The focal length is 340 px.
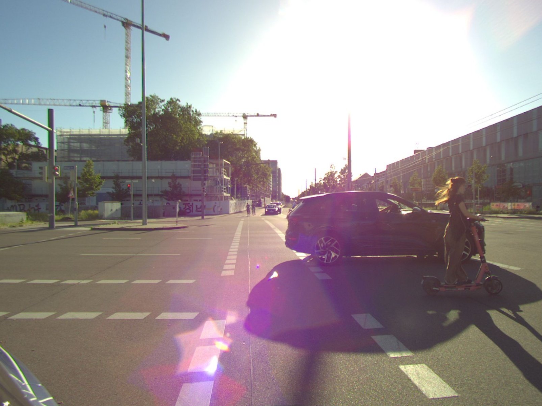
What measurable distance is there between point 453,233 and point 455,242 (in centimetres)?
14

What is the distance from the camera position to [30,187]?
61.9 m

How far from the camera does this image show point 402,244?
24.2 feet

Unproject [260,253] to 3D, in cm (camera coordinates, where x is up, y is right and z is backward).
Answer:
(-134, -27, -922)

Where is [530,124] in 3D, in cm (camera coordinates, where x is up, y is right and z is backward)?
(1336, 4535, -5689)

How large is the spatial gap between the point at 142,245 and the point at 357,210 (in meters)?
7.58

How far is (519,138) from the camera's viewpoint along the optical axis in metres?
60.3

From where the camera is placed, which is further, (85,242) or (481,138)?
(481,138)

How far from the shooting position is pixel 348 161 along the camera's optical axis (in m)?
33.9

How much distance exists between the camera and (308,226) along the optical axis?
7.59m

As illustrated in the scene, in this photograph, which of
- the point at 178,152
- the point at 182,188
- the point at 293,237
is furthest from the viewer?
the point at 178,152

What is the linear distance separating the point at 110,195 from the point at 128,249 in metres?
46.5

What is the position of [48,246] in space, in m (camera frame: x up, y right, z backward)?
(-1.44, -7.60, -11.96)

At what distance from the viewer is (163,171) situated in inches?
2220

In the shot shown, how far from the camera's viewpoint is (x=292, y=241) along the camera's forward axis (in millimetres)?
7621

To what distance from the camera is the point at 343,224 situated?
7473 mm

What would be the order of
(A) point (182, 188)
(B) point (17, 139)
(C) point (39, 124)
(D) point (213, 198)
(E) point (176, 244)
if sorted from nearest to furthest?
(E) point (176, 244) → (C) point (39, 124) → (A) point (182, 188) → (D) point (213, 198) → (B) point (17, 139)

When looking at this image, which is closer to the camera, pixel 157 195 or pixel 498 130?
pixel 157 195

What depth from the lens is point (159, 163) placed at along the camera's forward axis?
56.5 m

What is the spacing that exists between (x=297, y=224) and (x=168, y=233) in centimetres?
993

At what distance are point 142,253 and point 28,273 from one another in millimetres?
2996

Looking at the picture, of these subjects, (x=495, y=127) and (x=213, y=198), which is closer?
(x=213, y=198)

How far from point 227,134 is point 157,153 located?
19.7 m
